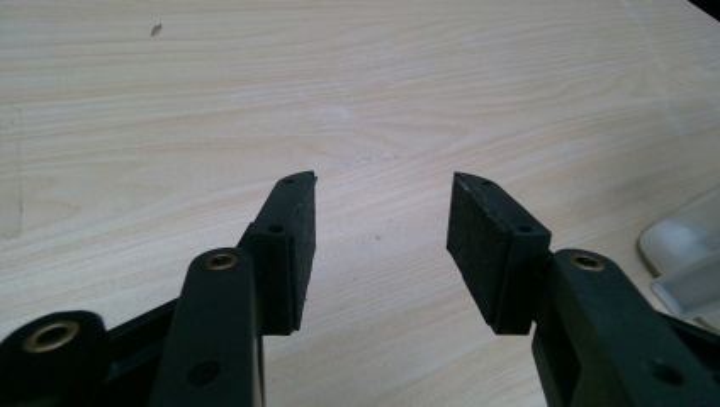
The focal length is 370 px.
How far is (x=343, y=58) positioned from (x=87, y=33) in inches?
6.97

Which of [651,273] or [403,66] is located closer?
[651,273]

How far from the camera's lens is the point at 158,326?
6.8 cm

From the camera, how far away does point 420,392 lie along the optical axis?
0.538 feet

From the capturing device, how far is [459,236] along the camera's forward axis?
11.0 centimetres

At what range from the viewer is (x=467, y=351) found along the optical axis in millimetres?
178

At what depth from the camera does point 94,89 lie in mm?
223

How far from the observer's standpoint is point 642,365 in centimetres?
5.0

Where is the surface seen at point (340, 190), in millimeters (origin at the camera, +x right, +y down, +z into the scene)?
(-12, -8, 217)

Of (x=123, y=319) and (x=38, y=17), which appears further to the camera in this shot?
(x=38, y=17)

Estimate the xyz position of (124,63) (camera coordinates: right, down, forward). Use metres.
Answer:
(-0.154, -0.092, 0.240)

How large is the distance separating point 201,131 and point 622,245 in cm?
27.5

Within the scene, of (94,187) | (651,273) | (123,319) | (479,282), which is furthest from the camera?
(651,273)

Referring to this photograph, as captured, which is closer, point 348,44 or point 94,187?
point 94,187

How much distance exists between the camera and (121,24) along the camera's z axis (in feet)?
0.85

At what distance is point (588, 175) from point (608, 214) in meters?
0.03

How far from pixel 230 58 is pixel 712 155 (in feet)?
1.33

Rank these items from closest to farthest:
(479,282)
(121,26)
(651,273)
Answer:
(479,282), (651,273), (121,26)

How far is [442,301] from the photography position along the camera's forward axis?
0.19 meters

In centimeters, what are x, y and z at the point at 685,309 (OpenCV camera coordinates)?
(16.6, 5.4, 18.7)

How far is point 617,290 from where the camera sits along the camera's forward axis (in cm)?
6.5

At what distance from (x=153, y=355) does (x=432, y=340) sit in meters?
0.14

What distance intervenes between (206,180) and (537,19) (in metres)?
0.39
